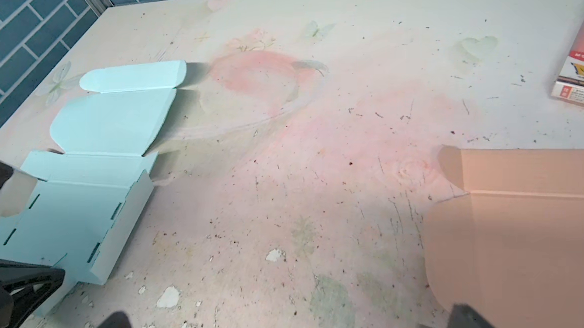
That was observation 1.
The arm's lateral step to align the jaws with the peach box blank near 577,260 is one hundred ninety-six millimetres to the right.
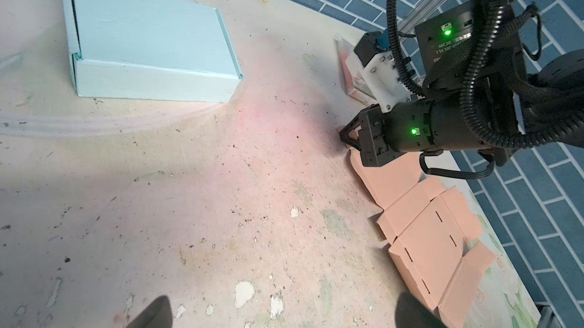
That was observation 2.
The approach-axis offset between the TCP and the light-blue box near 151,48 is two hundred one millimetres.
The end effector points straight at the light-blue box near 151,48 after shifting one hundred twenty millimetres to the left and sixty-four millimetres up.
